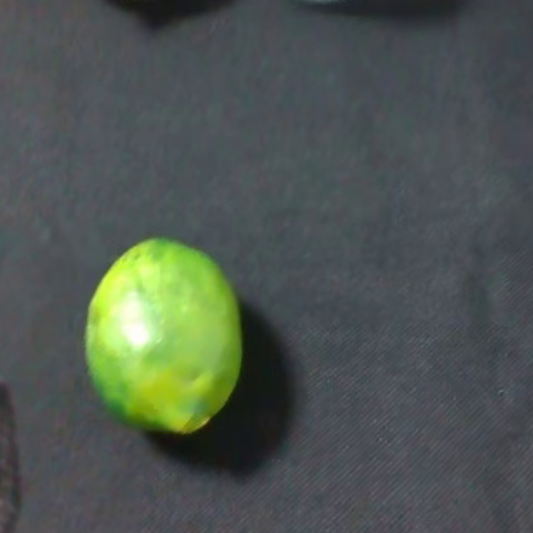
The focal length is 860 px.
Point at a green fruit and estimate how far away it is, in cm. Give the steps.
Location: (163, 332)
Opposite edges: (163, 240), (163, 429)
Span in the image = 429 - 240 = 189 px
True span ≈ 7.9 cm
Depth = focal length × true span / span in the image = 860 × 7.9 / 189 = 35.9 cm
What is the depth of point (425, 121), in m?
0.456
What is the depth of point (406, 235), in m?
0.419
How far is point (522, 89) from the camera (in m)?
0.468
